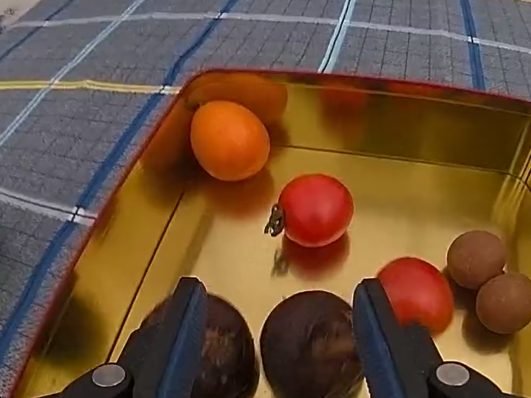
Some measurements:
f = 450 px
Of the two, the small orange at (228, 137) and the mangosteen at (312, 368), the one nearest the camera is the mangosteen.
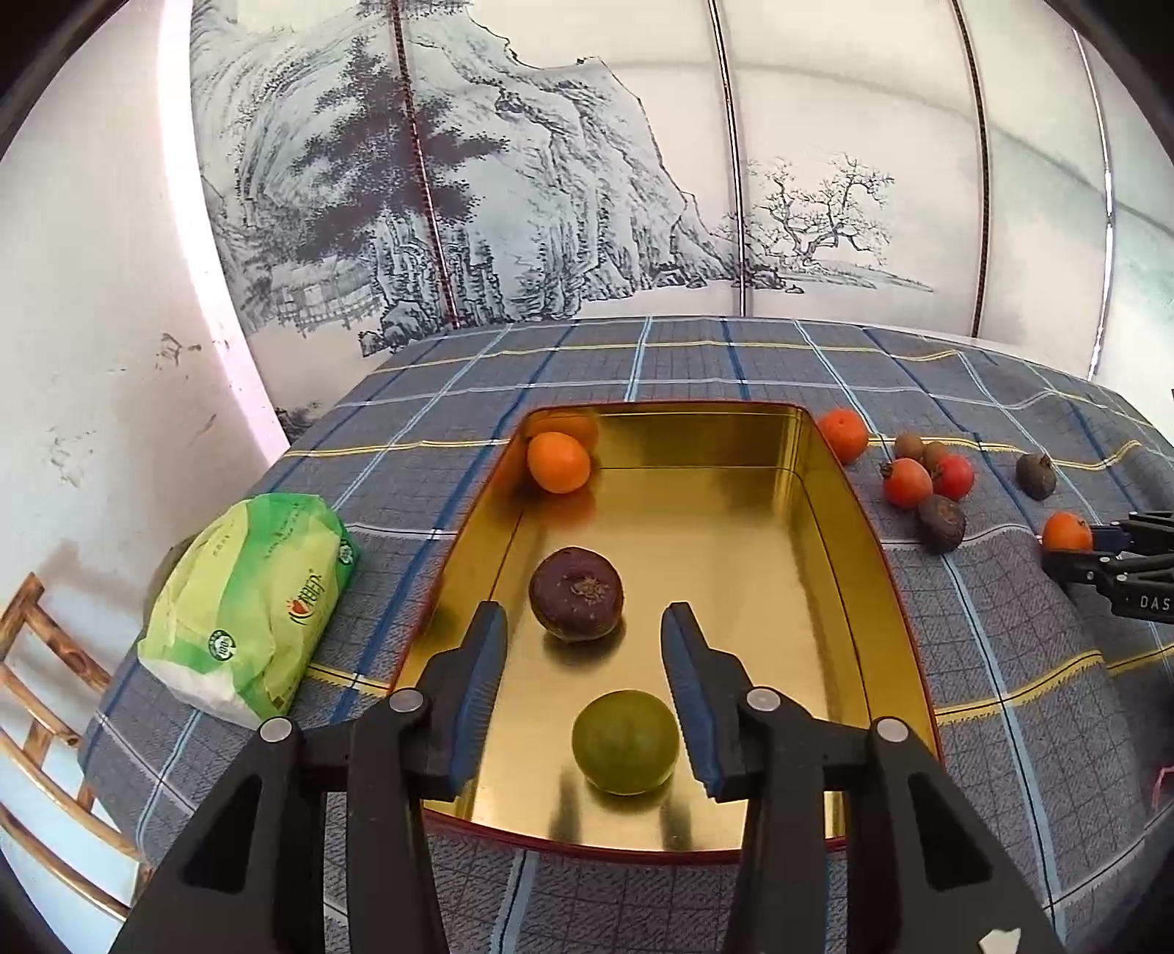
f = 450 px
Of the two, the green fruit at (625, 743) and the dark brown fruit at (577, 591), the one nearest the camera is the green fruit.
